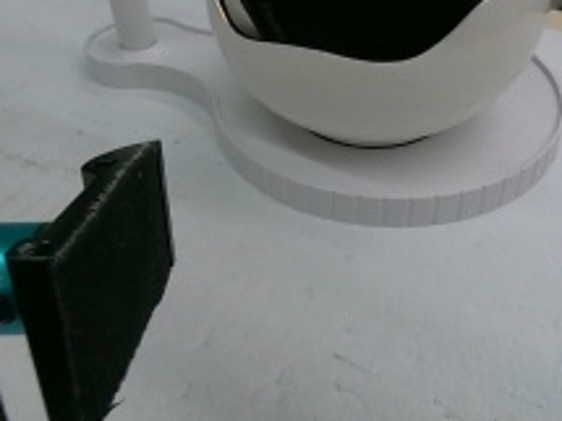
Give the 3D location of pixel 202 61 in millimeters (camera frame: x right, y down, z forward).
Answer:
(-40, -78, 301)

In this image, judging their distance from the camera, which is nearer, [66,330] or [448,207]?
[66,330]

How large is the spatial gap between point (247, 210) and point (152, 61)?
117mm

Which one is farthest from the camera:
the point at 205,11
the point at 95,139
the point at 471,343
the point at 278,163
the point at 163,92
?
the point at 205,11

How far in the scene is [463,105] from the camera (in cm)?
20.0

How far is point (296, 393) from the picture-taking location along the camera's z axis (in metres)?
0.173

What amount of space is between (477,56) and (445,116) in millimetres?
27

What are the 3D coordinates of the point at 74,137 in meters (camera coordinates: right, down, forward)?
(-0.099, -0.035, 0.282)

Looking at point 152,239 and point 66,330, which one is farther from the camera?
point 152,239

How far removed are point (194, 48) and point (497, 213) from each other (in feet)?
0.602

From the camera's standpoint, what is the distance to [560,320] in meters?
0.184

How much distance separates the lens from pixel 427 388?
0.561 ft

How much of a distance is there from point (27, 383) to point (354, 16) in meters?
0.158

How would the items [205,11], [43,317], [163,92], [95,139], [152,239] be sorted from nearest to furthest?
[43,317] → [152,239] → [95,139] → [163,92] → [205,11]

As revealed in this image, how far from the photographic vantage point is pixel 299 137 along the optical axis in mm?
246

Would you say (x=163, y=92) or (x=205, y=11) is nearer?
(x=163, y=92)

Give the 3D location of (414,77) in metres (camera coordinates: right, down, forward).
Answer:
(0.044, -0.044, 0.183)

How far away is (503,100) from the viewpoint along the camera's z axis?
25.8cm

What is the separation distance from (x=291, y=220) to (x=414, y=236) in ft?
0.161

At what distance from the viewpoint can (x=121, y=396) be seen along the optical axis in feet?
0.585

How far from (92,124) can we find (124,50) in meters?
0.052

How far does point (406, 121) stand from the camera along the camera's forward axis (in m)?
0.201

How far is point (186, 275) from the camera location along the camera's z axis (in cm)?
21.1
